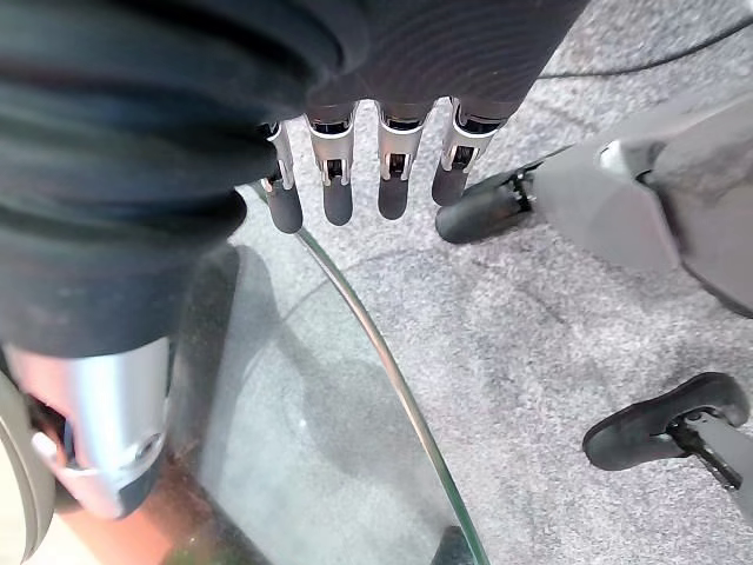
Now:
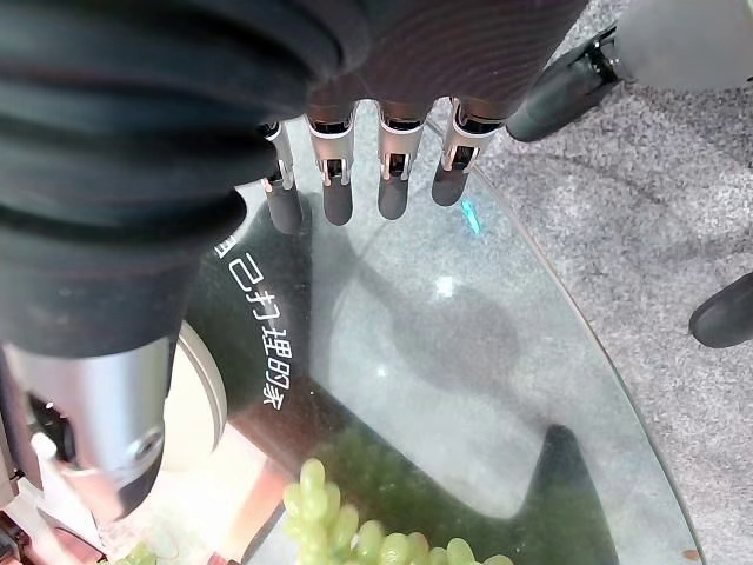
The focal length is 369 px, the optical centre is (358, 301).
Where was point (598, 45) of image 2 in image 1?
[521, 177]
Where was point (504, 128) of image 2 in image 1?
[435, 227]
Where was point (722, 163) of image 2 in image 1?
[620, 298]
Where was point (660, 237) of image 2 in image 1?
[562, 354]
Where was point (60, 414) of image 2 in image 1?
on the gripper
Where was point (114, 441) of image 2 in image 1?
on the gripper
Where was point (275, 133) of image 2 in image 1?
on the gripper
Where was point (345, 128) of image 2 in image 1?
on the gripper
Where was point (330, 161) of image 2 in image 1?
on the gripper
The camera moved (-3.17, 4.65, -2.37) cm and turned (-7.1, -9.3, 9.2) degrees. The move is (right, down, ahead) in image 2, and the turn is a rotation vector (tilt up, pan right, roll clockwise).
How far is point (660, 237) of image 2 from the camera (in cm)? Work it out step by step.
Same point in image 1: (562, 354)
Lens distortion: small
With the camera's turn undone = (562, 354) rotated by (7.1, 9.3, -9.2) degrees = (650, 269)
Parallax in y = 269 - 237 = 32 px
Pixels from centre = 269 - 301 = -32 px
Depth = (focal length * move down - pixels from centre * move ahead) / parallax = (369 * 4.65 - (-32) * (-2.37)) / 32 = (1715.85 - 75.84) / 32 = 1640.01 / 32 = 51.3 cm
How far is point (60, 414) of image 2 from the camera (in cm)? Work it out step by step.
Same point in image 1: it moves with the camera, so can't triangulate
Depth ~ 5.5 cm
